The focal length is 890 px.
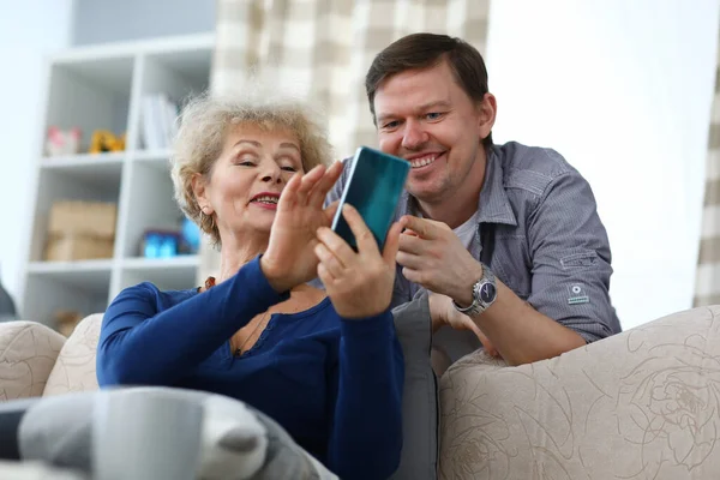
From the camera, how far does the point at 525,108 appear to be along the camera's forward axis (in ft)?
10.7

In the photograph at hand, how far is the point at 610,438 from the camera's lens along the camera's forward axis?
4.16ft

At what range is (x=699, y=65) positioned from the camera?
3078 mm

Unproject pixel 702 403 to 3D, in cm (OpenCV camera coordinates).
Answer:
(47, 23, 123)

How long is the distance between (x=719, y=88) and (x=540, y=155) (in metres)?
1.34

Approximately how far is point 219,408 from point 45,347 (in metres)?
1.02

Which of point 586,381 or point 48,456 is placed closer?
point 48,456

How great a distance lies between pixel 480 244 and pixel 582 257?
0.77 feet

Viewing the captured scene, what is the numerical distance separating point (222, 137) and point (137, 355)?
20.4 inches

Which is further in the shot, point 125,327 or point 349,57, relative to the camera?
point 349,57

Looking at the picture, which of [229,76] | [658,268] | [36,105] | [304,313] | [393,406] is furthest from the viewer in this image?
[36,105]

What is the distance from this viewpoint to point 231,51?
3.56 metres

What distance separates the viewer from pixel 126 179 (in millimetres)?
3717

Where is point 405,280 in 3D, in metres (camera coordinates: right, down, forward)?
(0.09, 0.08, 1.79)

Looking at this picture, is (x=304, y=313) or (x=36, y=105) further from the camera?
(x=36, y=105)

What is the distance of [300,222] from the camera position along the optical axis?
3.86ft

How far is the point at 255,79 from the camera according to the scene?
1.75m

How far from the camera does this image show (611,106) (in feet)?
10.3

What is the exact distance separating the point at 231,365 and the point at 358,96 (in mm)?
2053

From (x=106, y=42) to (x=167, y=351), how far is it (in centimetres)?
340

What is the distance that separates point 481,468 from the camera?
1341 mm

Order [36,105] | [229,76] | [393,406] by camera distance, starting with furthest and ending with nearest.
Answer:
[36,105] > [229,76] > [393,406]

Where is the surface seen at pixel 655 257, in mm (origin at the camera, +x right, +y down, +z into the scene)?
(998, 59, 2994)
